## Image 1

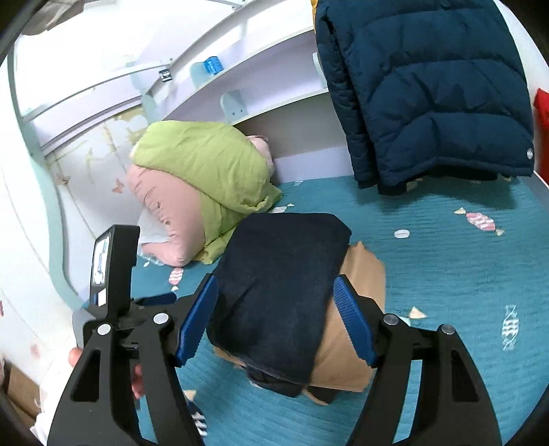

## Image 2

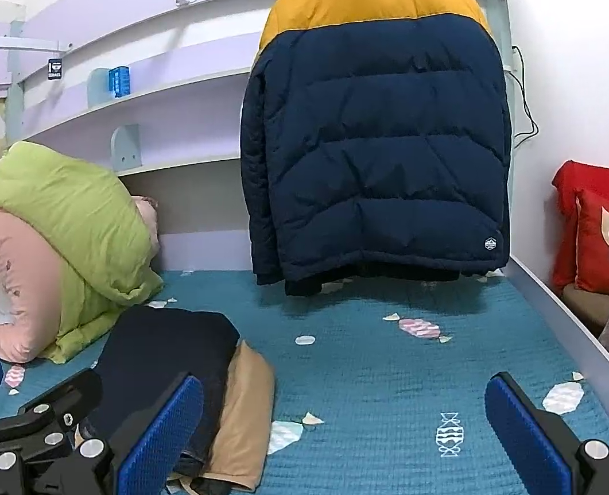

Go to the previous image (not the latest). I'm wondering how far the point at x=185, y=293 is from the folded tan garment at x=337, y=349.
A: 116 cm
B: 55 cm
B
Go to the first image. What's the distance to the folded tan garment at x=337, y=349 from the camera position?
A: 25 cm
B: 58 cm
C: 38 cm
A
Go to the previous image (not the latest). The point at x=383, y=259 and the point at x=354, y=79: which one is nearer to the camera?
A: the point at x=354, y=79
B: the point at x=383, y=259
A
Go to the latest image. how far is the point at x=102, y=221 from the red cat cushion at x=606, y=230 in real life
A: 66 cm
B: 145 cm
B
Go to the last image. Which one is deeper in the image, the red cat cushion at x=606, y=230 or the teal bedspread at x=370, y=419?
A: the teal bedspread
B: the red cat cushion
B
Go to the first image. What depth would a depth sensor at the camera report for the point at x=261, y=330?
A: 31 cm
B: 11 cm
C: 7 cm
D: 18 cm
A
